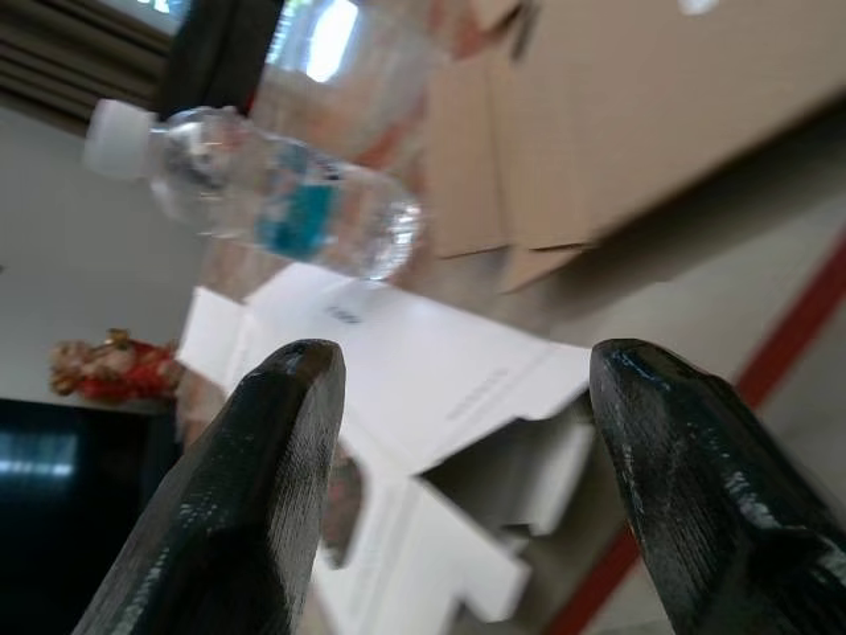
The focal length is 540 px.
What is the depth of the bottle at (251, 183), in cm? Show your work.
Physical span: about 4.9 cm
Edge pixels: (229, 236), (273, 135)
Span in pixels = sqrt((273 - 229)^2 + (236 - 135)^2) = 110 px
Distance from the camera = focal length * physical span / span in pixels = 540 * 4.9 / 110 = 24.1 cm
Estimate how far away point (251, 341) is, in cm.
35.9
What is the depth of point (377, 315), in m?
0.246
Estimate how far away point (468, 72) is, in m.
0.219
